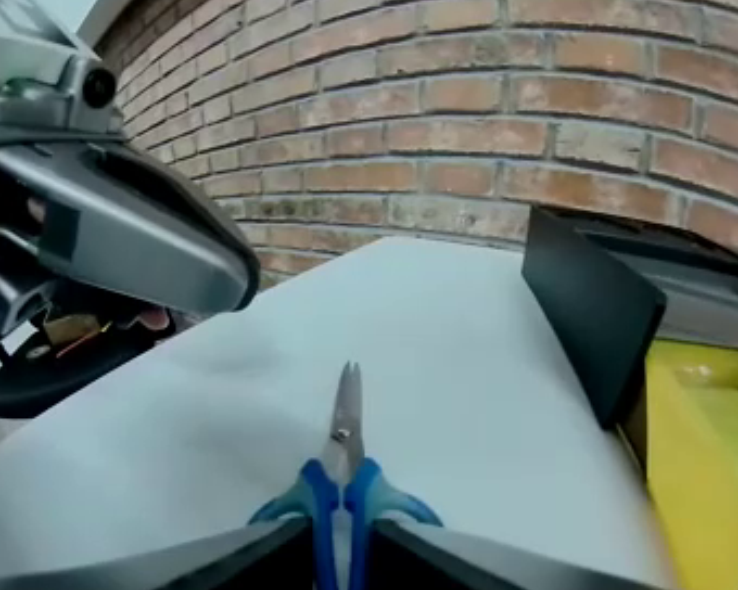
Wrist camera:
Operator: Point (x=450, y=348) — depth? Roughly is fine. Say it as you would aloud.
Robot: twenty-four centimetres
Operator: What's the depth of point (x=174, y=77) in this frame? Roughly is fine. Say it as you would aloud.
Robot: seventy centimetres
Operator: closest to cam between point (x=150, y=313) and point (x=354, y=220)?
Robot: point (x=150, y=313)
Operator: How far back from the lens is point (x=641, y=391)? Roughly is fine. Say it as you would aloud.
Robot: thirteen centimetres
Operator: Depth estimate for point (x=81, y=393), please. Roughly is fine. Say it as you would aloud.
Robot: nineteen centimetres
